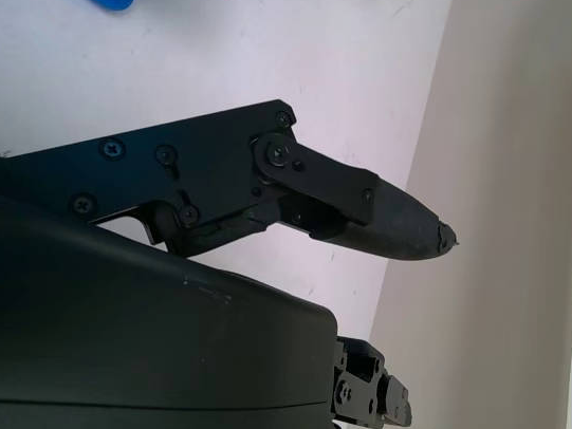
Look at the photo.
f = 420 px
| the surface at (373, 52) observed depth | 47.0 centimetres |
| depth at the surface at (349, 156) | 45.0 centimetres |
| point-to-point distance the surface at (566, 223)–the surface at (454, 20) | 38.3 centimetres |
